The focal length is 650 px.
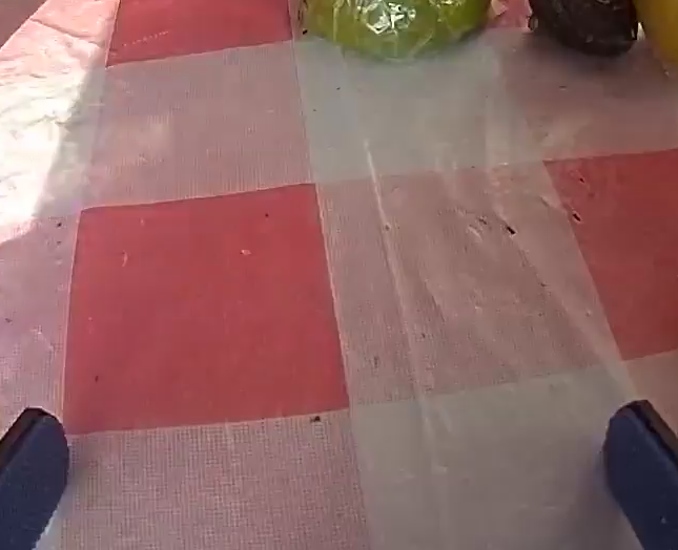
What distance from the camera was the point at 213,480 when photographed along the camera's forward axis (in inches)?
4.46

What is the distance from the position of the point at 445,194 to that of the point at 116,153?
0.274 feet

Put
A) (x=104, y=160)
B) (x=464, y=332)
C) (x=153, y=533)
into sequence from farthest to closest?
(x=104, y=160), (x=464, y=332), (x=153, y=533)

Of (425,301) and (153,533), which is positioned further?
(425,301)

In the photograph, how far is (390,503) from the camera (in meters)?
0.111

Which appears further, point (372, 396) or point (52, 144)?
point (52, 144)

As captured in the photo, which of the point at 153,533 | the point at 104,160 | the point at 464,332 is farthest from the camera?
the point at 104,160

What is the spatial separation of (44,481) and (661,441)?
0.103 m

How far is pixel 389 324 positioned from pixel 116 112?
0.316 ft

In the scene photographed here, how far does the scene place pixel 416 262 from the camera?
0.139 metres

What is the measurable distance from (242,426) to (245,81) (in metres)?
0.098

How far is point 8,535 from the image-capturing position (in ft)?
0.280

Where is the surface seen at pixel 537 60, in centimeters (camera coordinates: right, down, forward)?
(5.9, -6.3, 17.7)

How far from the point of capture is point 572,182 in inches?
5.95

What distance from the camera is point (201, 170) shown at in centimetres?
15.4

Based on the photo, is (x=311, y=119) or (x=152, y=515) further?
(x=311, y=119)

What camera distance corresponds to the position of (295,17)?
18.8cm

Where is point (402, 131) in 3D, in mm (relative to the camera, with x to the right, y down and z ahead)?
(16, -36, 161)

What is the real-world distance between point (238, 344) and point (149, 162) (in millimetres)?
57

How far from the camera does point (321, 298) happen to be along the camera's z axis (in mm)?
134

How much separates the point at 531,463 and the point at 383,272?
1.99 inches

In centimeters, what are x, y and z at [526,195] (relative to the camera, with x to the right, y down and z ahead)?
(4.5, -1.9, 14.9)

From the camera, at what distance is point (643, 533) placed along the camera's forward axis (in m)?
0.093
